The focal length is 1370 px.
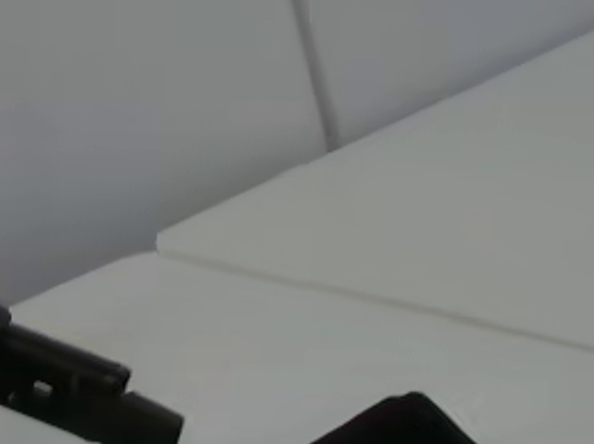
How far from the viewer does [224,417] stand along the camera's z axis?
0.603 m

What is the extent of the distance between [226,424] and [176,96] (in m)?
0.367

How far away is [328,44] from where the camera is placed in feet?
3.248

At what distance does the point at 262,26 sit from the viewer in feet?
3.123

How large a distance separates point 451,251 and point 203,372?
0.158 metres

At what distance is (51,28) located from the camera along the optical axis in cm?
85.5

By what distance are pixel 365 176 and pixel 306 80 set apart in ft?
0.348

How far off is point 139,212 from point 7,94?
12.5 cm

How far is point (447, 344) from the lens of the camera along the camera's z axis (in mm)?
624

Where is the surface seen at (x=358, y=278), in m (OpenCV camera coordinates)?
(0.032, 0.030, 0.730)

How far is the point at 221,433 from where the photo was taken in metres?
0.589

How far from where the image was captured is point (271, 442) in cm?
57.2

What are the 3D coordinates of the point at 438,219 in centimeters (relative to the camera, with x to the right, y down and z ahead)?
(8.0, -0.1, 79.3)

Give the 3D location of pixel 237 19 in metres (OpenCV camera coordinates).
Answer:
(-0.040, -0.138, 0.939)

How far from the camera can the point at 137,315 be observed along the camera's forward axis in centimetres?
75.7

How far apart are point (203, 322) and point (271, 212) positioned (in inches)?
6.84

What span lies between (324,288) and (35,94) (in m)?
0.246

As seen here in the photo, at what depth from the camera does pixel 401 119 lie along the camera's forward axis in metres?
1.029
